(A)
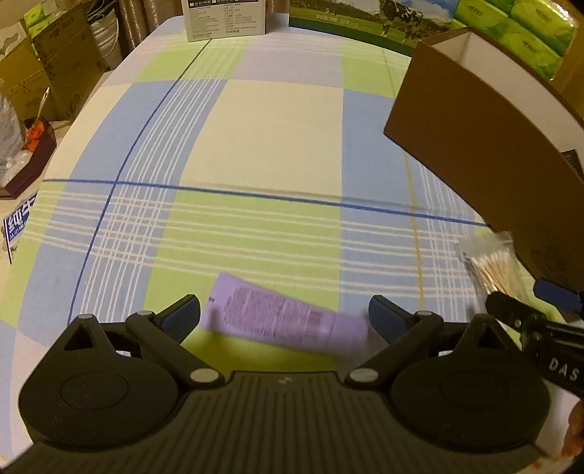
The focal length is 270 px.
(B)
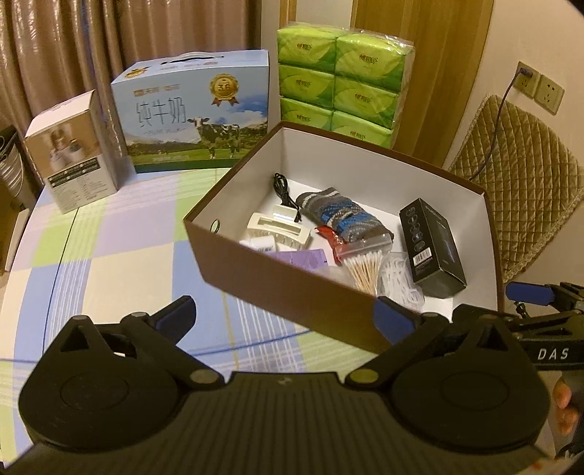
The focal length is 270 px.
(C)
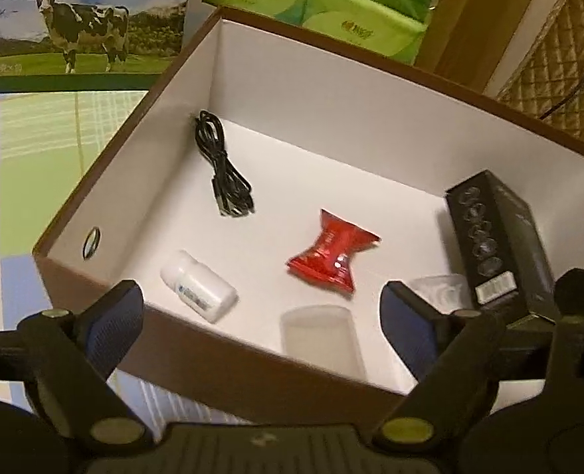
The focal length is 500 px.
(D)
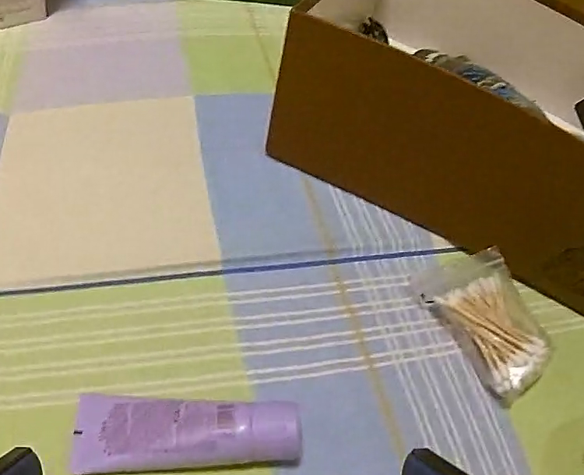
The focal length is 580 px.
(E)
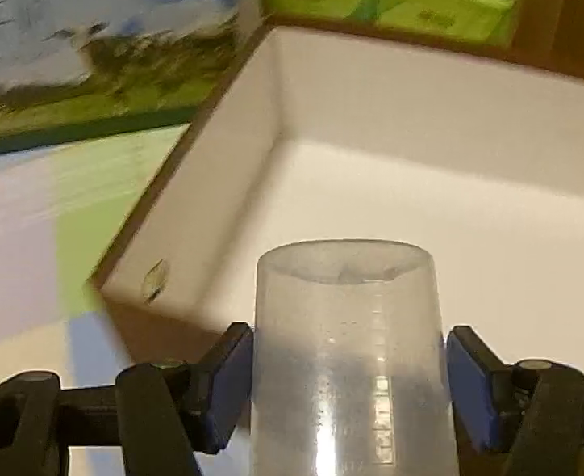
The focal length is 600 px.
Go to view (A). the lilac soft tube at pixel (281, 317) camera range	0.166 metres
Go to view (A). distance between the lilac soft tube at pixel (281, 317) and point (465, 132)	0.216 metres
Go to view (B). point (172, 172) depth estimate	0.493 metres
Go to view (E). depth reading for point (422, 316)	0.139 metres
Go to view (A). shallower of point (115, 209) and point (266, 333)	Point (266, 333)
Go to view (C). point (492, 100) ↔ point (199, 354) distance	0.279 metres
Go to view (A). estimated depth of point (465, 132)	0.189 metres
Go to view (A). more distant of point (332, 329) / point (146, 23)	Point (146, 23)
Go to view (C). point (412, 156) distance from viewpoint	0.406 metres
